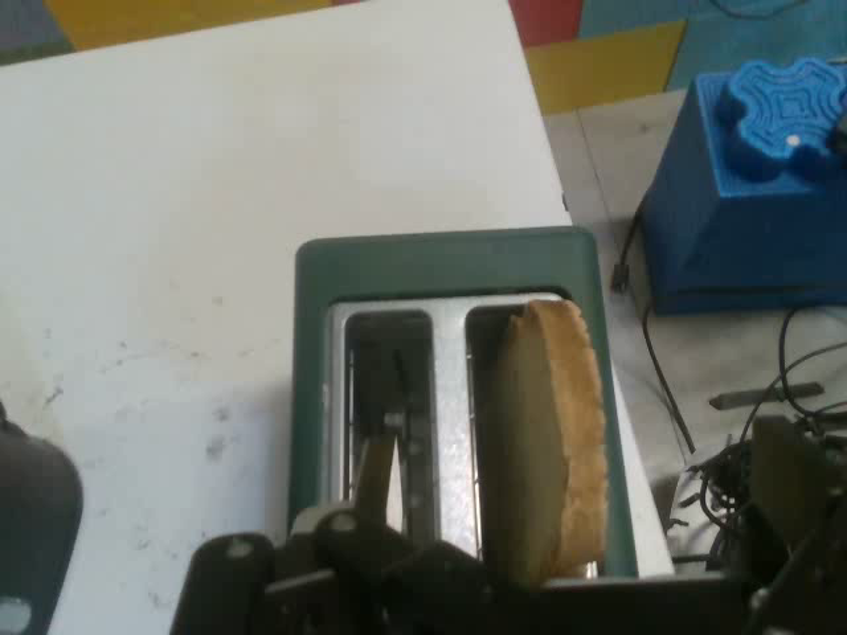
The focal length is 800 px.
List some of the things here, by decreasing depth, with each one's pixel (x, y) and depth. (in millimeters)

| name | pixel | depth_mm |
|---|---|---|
| black plastic object | [743, 398] | 1005 |
| blue plastic box | [745, 204] | 795 |
| black plastic object | [40, 486] | 412 |
| bread slice | [544, 487] | 267 |

